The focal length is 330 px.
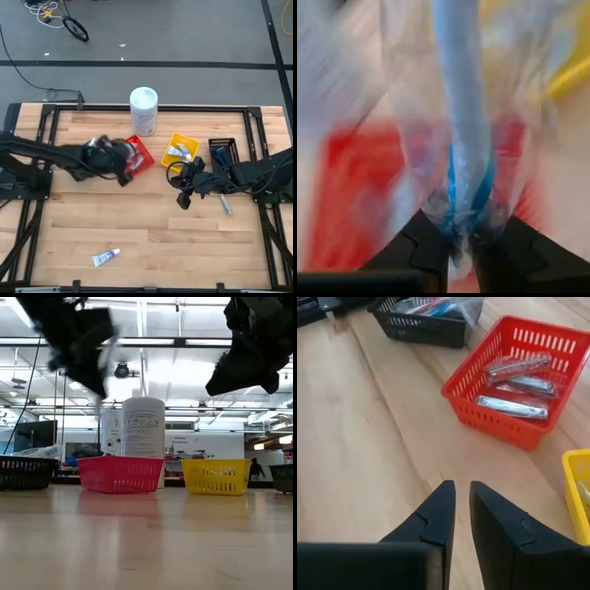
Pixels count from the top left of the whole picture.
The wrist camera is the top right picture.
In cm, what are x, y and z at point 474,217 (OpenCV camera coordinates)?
(0.8, 1.9, 8.7)

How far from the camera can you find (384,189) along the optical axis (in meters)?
0.275

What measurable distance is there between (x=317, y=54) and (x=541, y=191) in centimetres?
20.2

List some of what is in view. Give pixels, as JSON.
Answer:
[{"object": "blue-and-white toothbrush", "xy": [460, 87]}]

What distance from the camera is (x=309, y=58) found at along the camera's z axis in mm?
230

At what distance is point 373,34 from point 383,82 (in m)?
0.072

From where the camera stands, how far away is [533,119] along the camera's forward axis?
0.296m

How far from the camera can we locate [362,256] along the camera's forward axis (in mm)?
248

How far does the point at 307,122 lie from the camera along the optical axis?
27.1 cm

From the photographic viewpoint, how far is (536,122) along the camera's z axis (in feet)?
0.967

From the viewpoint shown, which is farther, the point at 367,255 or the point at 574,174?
the point at 574,174

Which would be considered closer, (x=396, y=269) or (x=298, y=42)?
(x=396, y=269)

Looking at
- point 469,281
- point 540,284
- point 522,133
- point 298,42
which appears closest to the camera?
point 540,284

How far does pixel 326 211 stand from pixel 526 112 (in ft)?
0.611

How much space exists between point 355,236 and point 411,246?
7.93 inches

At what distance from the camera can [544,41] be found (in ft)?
1.011

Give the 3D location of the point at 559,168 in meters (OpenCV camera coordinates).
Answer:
(0.095, 0.018, 0.275)

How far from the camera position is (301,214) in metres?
0.287
